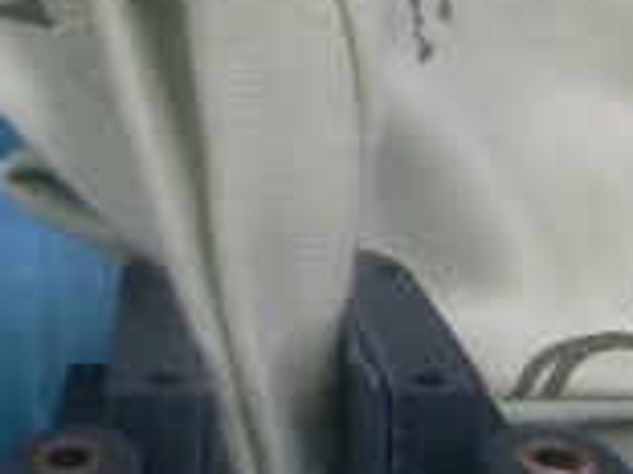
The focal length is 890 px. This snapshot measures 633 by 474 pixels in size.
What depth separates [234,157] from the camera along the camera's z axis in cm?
8.5

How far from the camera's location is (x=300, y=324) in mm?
87

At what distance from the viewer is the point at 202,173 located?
0.086m

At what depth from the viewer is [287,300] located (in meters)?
0.087

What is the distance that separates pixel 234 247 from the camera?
0.084 meters

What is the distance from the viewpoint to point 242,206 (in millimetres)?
84

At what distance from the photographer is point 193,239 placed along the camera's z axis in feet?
0.278

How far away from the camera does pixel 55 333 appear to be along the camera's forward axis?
0.762 feet
